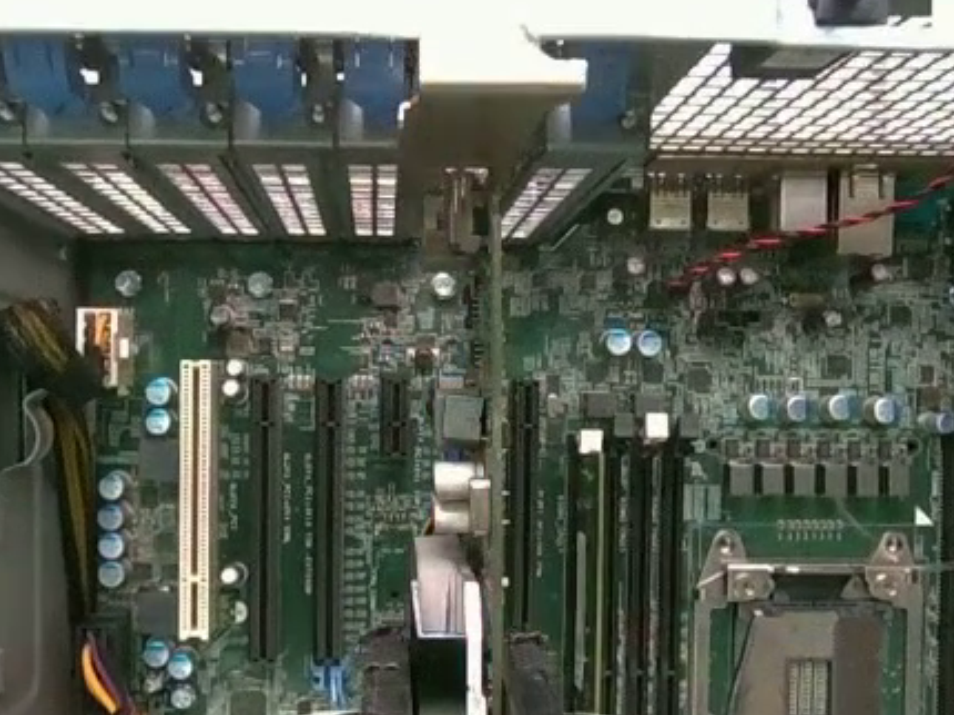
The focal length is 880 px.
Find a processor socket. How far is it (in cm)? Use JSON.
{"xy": [804, 665], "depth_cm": 28.2}
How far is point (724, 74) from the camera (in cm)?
18.3
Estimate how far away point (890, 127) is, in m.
0.22
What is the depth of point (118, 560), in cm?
27.3
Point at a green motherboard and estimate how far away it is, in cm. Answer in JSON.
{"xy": [737, 338], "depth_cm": 28.2}
